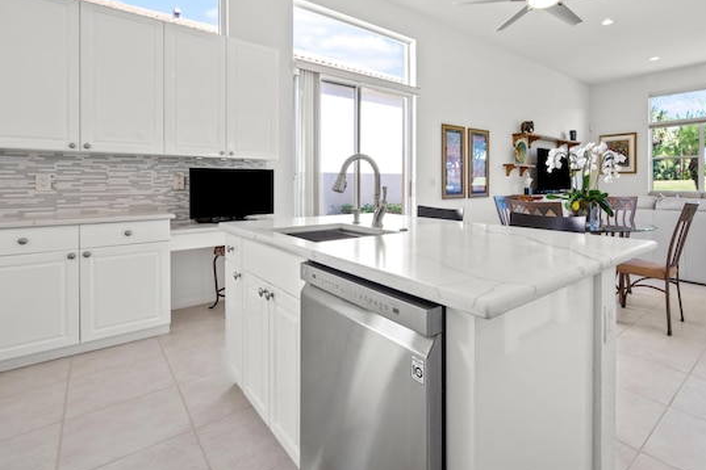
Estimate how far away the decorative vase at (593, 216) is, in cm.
301.8
